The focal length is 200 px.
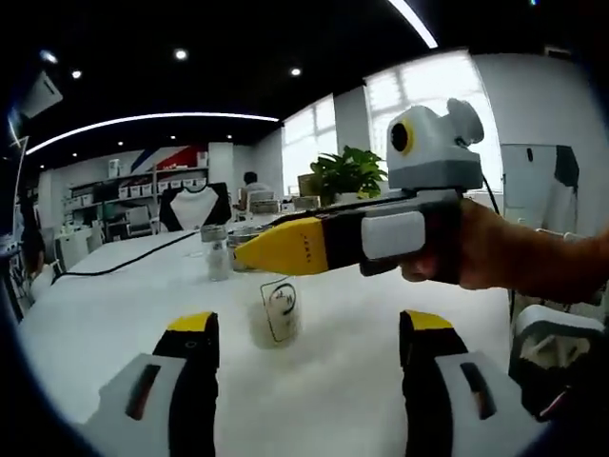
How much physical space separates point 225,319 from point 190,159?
533.9 centimetres

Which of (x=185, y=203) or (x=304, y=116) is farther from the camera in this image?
(x=304, y=116)

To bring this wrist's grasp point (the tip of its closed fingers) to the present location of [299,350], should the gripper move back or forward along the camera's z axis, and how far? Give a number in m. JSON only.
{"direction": "forward", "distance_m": 0.023}

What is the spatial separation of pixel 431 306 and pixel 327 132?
11.299 ft

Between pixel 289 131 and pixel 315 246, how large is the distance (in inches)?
176.11

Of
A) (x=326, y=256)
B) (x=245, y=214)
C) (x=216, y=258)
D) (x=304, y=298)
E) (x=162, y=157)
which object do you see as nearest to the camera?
(x=326, y=256)

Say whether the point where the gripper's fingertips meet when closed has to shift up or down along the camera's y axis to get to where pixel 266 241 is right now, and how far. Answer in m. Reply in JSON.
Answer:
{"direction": "up", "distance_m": 0.044}

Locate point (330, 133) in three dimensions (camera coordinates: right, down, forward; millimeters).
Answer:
(335, -1581, 3117)

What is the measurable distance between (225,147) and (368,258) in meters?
5.59

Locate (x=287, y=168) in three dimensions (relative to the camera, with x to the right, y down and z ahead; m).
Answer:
(-0.498, -1.263, 4.191)

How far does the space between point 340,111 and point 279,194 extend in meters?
2.36

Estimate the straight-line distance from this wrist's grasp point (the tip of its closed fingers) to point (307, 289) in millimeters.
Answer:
145

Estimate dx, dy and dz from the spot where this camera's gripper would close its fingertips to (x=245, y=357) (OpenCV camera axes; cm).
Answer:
(-5.3, 5.9, 1.1)

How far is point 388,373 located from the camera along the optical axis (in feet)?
0.36

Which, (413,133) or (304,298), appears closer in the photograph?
(413,133)

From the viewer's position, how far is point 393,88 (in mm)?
2058

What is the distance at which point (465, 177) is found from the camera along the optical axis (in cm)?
9.8

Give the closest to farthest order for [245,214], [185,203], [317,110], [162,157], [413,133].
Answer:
[413,133] < [185,203] < [245,214] < [317,110] < [162,157]

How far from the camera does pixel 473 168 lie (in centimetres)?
9.7

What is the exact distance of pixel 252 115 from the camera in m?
3.42

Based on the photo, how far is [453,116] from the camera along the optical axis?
94 millimetres

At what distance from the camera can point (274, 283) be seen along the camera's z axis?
0.363ft

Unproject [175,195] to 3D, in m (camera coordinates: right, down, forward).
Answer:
(-0.825, -0.193, 1.009)

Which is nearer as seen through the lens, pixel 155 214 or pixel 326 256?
pixel 326 256

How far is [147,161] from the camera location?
3.53 m

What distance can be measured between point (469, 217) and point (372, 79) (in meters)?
3.16

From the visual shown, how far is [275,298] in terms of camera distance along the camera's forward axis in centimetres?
11.2
